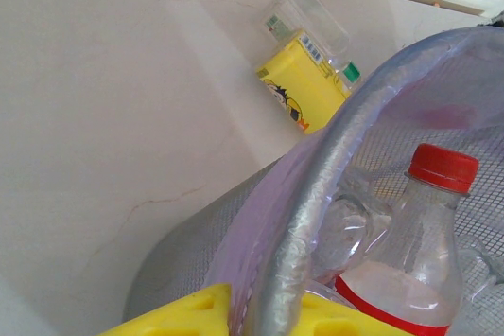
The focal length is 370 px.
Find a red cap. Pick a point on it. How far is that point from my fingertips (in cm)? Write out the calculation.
Where the fingertips would meet: at (250, 304), depth ≈ 9.4 cm
Red cap: at (450, 170), depth ≈ 18.6 cm
Forward = object depth − fingertip depth = 18.6 − 9.4 = 9.2 cm
Right of the fingertips ≈ 10.2 cm
Down from the fingertips ≈ -3.2 cm
Total distance = √(forward² + right² + down²) = √(9.2² + 10.2² + (-3.2)²) = 14.1 cm
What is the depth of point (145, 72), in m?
0.367
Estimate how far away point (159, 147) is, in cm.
35.5
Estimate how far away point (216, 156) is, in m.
0.380
